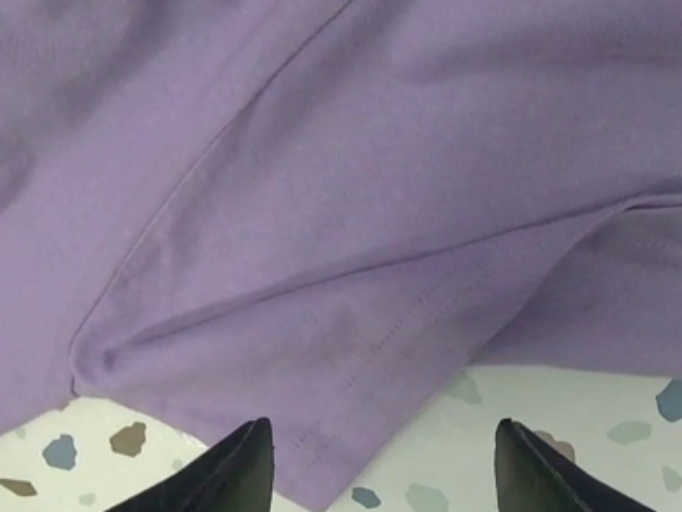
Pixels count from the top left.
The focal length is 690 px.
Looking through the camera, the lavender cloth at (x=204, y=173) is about 19.5 centimetres away.
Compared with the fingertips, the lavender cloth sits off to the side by 5.1 centimetres to the left.
